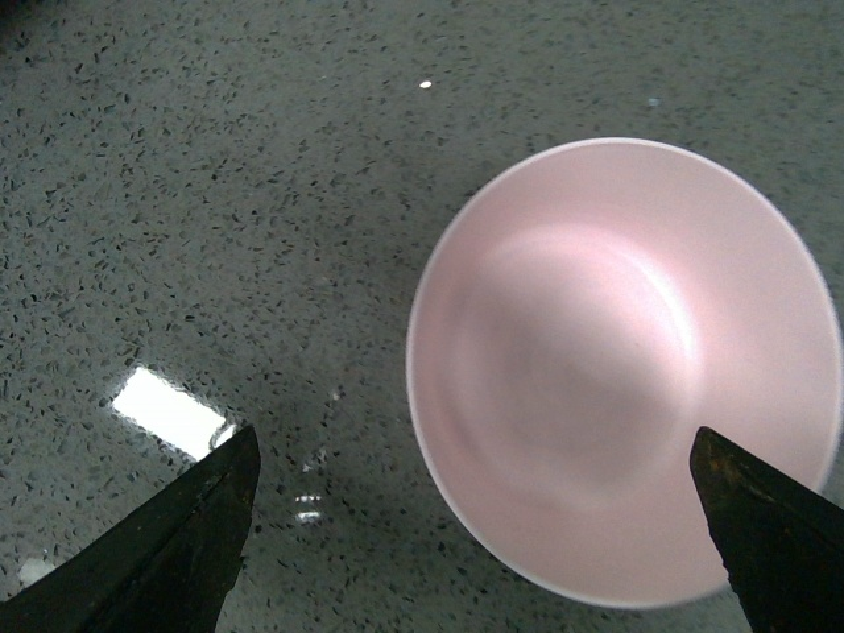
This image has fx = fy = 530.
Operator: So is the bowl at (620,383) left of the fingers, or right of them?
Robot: Right
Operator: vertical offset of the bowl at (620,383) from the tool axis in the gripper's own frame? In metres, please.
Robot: Down: 0.034 m
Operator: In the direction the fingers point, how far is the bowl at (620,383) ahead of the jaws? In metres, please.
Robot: 0.064 m
